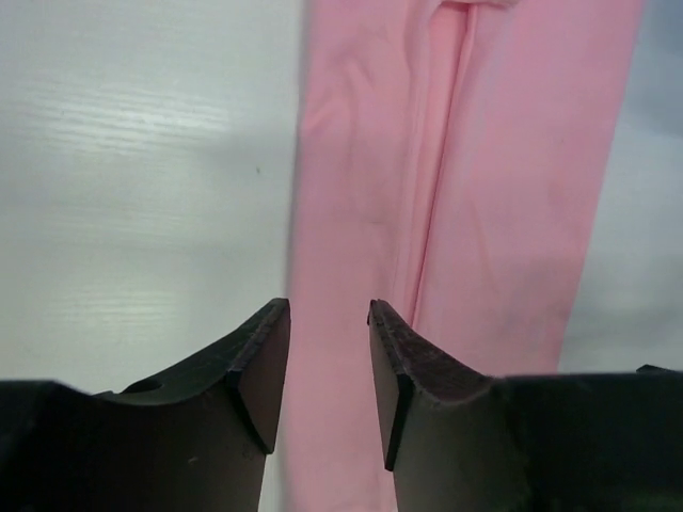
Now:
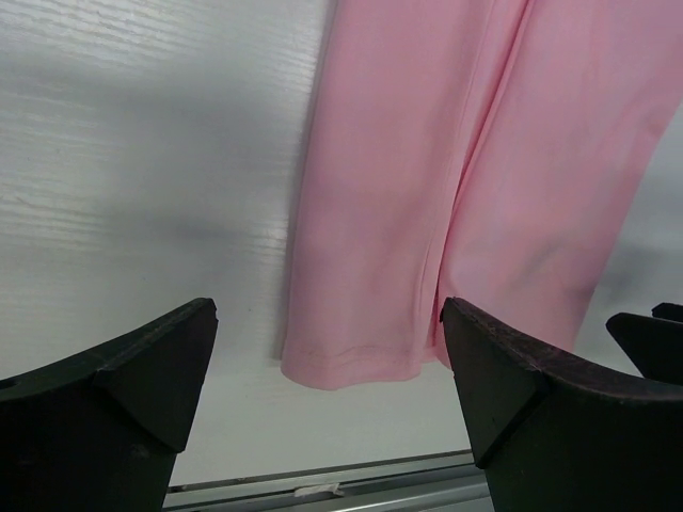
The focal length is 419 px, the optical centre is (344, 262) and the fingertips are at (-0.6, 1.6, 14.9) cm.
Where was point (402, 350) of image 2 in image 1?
[372, 505]
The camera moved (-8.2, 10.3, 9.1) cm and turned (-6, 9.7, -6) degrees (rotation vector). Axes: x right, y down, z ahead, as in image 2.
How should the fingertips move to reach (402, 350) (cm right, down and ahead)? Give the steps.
In image 1: (372, 505)
Lens distortion: small
Corrected for the turn = (372, 505) rotated by (6, -9.7, 6) degrees = (279, 449)
Disparity in x = 279 - 402 = -123 px
Pixels from centre = 279 - 344 = -65 px
Depth = (focal length * move right - pixels from centre * move ahead) / disparity = (419 * (-8.2) - (-65) * 9.1) / (-123) = (-3435.8 - (-591.5)) / (-123) = -2844.3 / (-123) = 23.1 cm
Right of the camera = (x - centre x) * depth / focal length = (402 - 344) * 23.1 / 419 = 3.2 cm
Down from the camera = (y - centre y) * depth / focal length = (350 - 262) * 23.1 / 419 = 4.9 cm
Offset = (right, down, depth) - fingertips = (3.2, 4.9, 23.1) - (-0.6, 1.6, 14.9) = (3.8, 3.3, 8.2) cm
Between the fingers? no
